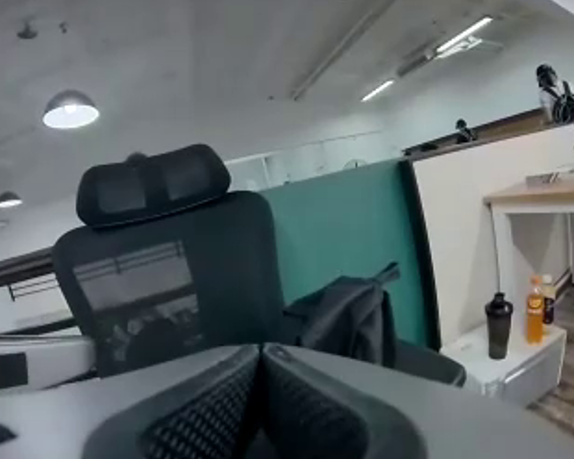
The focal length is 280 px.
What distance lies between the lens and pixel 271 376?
9.8 centimetres

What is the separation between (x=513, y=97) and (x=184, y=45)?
5394 mm

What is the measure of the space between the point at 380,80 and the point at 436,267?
230.06 inches

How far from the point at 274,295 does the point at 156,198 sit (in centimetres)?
36.1

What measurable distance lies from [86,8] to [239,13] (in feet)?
6.18

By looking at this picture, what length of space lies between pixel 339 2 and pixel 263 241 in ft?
13.41

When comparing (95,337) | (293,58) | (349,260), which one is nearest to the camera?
(95,337)

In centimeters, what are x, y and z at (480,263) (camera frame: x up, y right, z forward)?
(-14.6, 77.9, 102.4)

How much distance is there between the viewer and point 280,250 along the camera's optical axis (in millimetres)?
779

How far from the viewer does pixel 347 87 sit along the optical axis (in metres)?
5.85

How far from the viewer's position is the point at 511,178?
1086mm

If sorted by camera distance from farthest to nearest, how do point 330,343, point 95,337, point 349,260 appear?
point 349,260 → point 95,337 → point 330,343

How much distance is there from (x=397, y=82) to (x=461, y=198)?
5.84m

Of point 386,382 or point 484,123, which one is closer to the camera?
point 386,382

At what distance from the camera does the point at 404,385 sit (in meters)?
0.07

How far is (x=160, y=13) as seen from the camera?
252.1cm

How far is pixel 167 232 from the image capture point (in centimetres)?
60.7

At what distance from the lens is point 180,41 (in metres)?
3.11

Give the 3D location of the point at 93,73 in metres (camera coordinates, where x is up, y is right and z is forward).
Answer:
(2.124, -2.622, 2.960)

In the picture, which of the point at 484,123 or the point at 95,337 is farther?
the point at 484,123

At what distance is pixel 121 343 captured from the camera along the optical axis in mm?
506

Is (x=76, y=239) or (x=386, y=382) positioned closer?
(x=386, y=382)

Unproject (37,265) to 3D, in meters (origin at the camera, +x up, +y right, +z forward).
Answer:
(-0.117, -0.711, 0.630)
